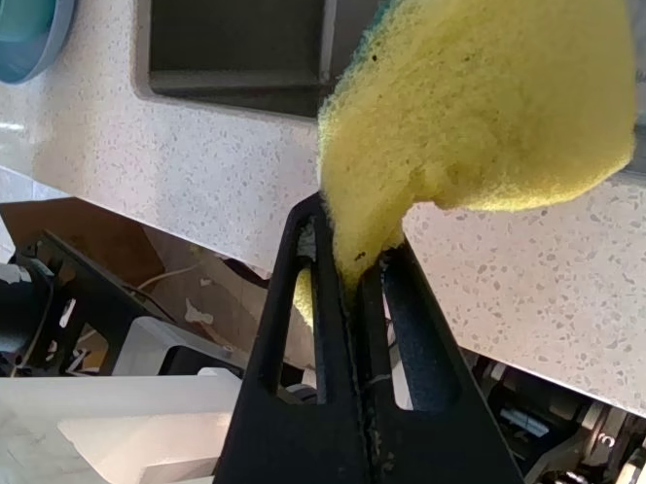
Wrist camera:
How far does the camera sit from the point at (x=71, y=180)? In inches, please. 21.7
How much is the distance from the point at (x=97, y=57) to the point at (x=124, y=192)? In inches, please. 4.4
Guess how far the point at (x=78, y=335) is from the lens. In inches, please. 23.2
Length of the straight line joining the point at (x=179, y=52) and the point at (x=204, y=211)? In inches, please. 6.0
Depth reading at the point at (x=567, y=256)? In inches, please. 11.3
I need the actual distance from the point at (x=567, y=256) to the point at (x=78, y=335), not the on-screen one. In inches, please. 18.3
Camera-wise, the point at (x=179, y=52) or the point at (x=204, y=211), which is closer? point at (x=204, y=211)
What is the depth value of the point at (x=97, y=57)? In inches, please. 19.6
